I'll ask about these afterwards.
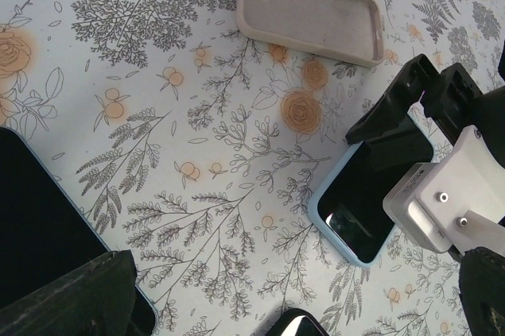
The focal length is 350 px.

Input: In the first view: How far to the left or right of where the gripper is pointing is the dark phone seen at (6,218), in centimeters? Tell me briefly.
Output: 15.2 centimetres to the left, more or less.
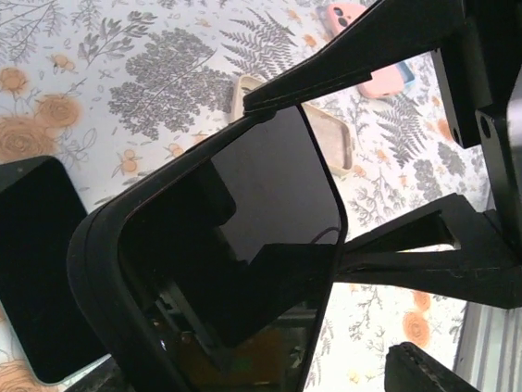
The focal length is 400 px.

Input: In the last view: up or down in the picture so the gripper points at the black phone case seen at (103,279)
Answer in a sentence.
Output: Move the hand up.
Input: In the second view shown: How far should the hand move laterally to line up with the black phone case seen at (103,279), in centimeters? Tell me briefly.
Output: 3.2 centimetres to the left, more or less.
